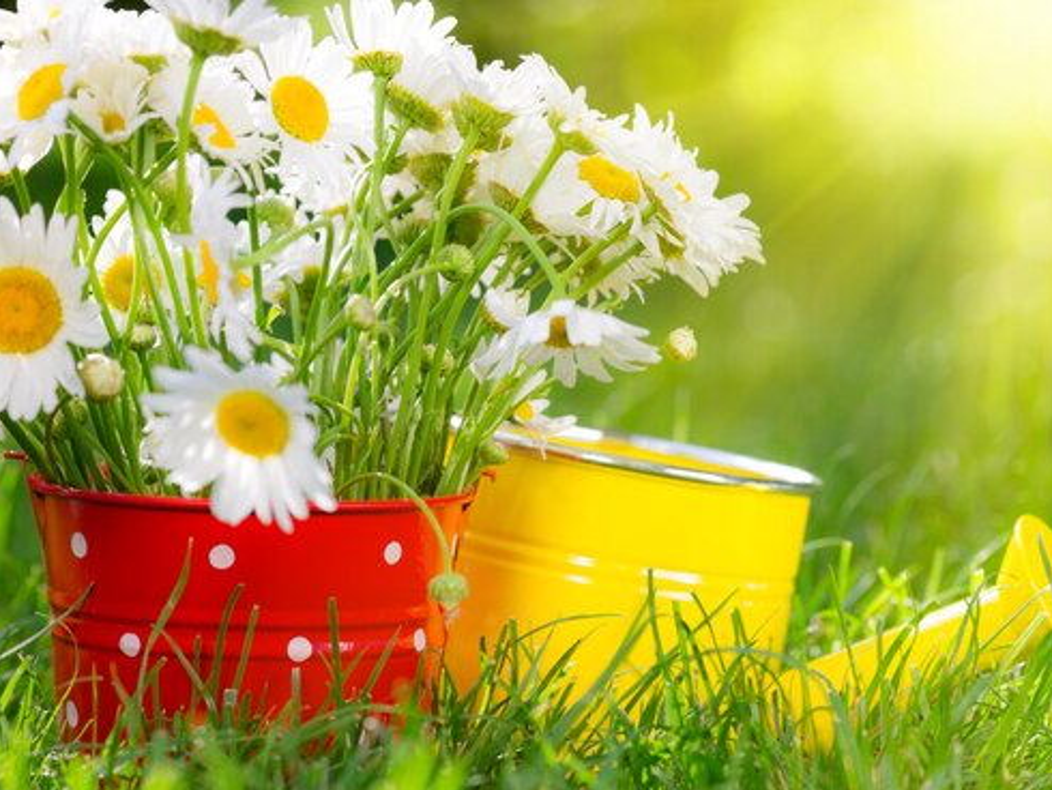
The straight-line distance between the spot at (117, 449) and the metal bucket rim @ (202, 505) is 38mm.
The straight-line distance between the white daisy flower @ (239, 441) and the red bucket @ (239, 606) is 83mm.
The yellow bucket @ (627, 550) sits 891mm from the camera.
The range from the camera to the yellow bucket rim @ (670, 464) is 928mm.
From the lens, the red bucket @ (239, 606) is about 800mm away.
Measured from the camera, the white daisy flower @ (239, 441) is 731mm away.
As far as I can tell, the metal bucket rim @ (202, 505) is 790mm from the camera.
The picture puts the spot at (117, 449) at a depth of 811mm.
